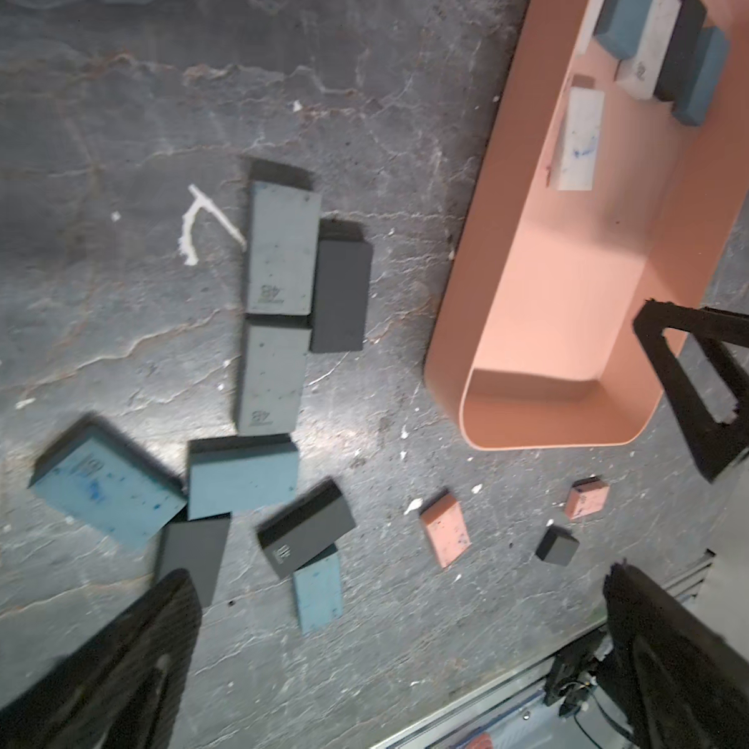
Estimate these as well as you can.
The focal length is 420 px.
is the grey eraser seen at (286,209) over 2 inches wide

No

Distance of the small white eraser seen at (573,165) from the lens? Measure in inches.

Roughly 8.4 inches.

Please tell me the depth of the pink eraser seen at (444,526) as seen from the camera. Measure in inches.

10.2 inches.

